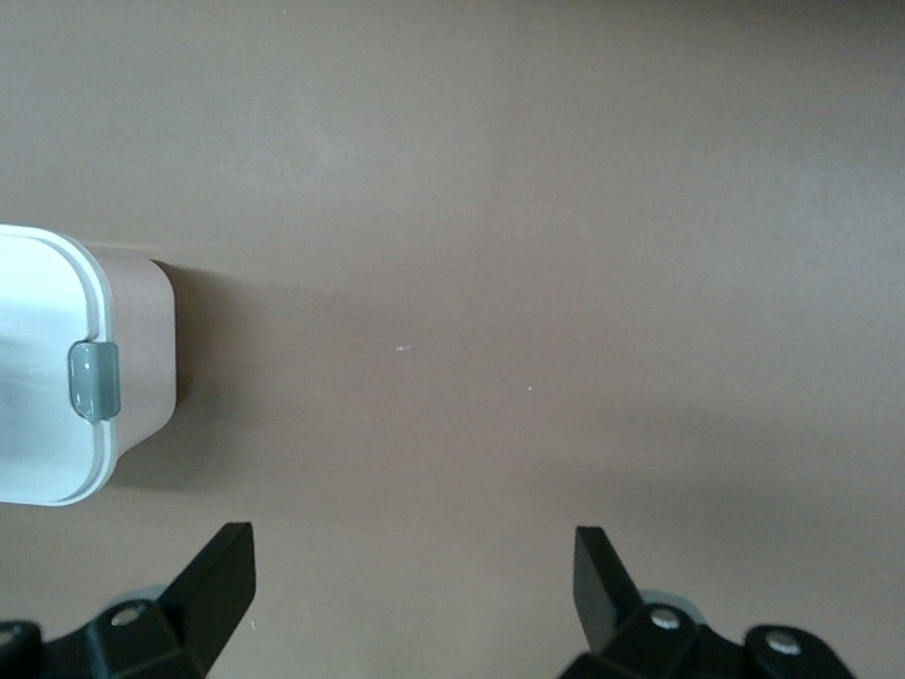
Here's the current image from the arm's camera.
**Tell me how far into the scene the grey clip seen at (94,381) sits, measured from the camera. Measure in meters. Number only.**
0.439

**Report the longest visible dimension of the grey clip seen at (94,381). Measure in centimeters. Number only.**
6.8

